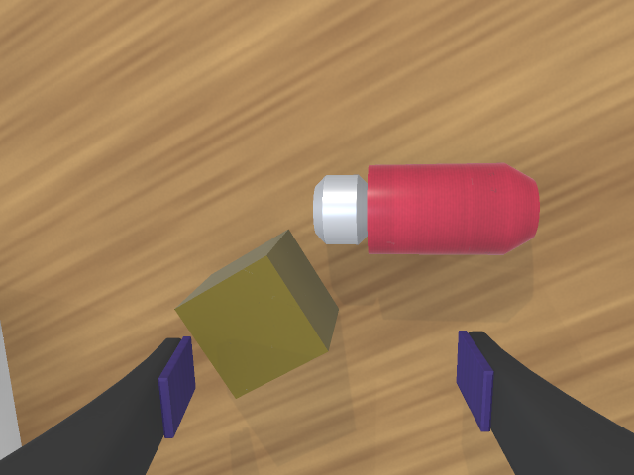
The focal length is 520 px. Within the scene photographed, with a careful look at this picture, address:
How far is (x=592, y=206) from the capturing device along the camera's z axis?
0.460 ft

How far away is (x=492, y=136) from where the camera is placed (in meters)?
0.139

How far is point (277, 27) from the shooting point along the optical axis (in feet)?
0.459

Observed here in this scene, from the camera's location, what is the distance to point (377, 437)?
16.6 centimetres

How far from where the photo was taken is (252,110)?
14.6 cm

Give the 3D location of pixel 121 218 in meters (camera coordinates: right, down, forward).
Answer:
(-0.060, -0.006, 0.160)

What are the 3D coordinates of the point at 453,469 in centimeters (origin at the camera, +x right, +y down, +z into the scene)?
(4.4, 7.4, 16.5)

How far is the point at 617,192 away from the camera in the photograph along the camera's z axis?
0.138 meters

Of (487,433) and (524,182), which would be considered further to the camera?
(487,433)

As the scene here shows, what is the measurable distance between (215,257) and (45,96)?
69mm

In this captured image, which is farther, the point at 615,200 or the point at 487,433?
the point at 487,433

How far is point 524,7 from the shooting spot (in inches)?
5.15

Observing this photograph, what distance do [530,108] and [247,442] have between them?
13.5cm

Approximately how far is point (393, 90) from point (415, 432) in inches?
4.14

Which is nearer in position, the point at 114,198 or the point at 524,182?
the point at 524,182

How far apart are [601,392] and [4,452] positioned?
0.641 ft

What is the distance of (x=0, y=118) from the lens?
6.18 inches
